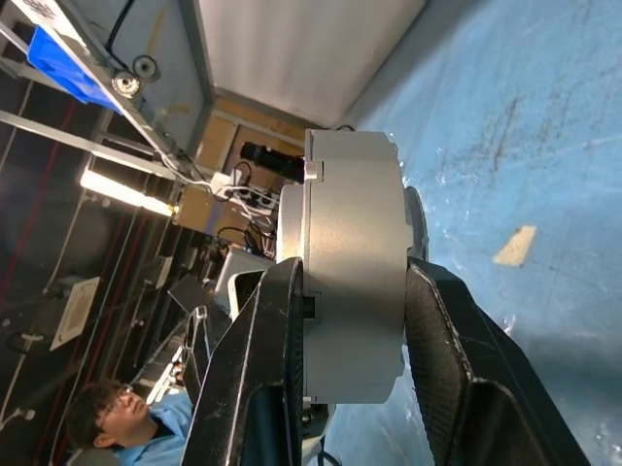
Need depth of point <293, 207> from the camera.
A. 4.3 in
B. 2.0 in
A
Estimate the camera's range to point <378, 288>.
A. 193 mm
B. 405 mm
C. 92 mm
C
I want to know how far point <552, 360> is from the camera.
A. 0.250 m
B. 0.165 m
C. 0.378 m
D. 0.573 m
B
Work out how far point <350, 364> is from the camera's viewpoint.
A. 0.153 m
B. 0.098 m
B
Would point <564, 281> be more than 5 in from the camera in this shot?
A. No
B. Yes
B
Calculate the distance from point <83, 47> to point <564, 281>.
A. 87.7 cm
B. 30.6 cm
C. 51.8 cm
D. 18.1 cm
C
